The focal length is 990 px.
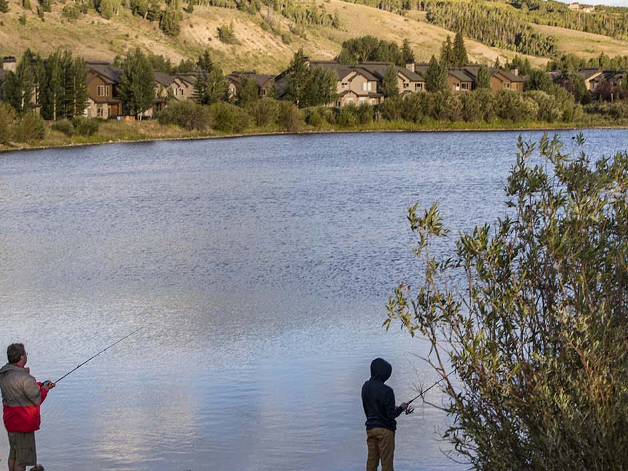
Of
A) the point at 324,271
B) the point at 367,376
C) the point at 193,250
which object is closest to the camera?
the point at 367,376

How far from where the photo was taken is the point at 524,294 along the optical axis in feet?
27.8

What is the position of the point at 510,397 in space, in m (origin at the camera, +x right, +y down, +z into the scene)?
(1.61, 1.32, 8.00)

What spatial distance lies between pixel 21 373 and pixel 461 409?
5.19m

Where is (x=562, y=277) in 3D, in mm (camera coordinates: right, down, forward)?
(2046, 350, 8085)

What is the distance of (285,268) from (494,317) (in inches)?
884

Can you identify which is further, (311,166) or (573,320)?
(311,166)

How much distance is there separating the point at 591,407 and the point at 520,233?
1.85 meters

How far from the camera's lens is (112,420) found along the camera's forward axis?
15.6 meters

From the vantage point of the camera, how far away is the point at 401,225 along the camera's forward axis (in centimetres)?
3968

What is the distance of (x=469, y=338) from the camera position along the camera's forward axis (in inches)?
322

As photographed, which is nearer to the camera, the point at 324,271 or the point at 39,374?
the point at 39,374

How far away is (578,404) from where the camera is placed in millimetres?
7675

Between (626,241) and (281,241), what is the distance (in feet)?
95.5

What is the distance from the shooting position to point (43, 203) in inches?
2008

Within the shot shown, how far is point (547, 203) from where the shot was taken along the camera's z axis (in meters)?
8.57

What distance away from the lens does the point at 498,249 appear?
839 cm

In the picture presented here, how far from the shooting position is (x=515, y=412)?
318 inches

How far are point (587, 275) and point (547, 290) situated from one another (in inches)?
18.5

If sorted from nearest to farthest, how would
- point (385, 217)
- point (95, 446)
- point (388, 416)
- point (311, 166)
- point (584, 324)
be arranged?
point (584, 324) < point (388, 416) < point (95, 446) < point (385, 217) < point (311, 166)

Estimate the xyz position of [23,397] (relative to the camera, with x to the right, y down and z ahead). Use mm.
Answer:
(-3227, 1797, 10988)

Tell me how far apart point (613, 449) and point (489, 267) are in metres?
1.83

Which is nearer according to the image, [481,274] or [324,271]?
[481,274]
